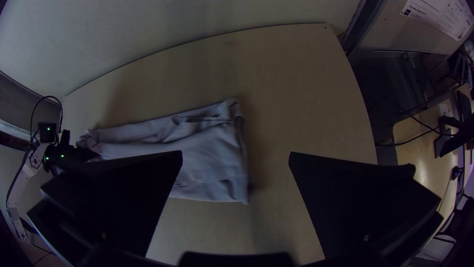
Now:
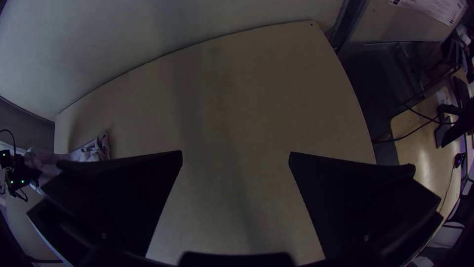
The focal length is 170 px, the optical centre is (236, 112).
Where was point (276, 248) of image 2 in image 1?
[277, 239]
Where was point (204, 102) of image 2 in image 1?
[218, 93]
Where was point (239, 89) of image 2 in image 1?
[253, 82]
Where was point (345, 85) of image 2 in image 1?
[353, 88]
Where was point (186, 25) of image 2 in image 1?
[205, 17]
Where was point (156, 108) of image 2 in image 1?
[170, 95]
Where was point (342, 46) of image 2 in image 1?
[352, 50]
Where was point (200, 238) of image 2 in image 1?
[204, 225]
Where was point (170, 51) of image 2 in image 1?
[186, 41]
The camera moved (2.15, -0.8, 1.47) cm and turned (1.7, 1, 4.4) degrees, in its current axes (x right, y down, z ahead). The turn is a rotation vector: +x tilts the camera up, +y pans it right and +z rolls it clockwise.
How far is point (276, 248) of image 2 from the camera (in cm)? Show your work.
Same point in image 1: (277, 239)
Lens distortion: too large to triangulate
Estimated depth ≈ 26.7 cm
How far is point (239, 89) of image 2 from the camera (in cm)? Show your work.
Same point in image 1: (253, 82)
Lens distortion: small
With the camera's turn undone = (253, 82) rotated by (-1.7, -1, -4.4) degrees = (248, 86)
Disparity in x = 248 - 239 = 9 px, too small to triangulate
Estimated depth ≈ 37.9 cm
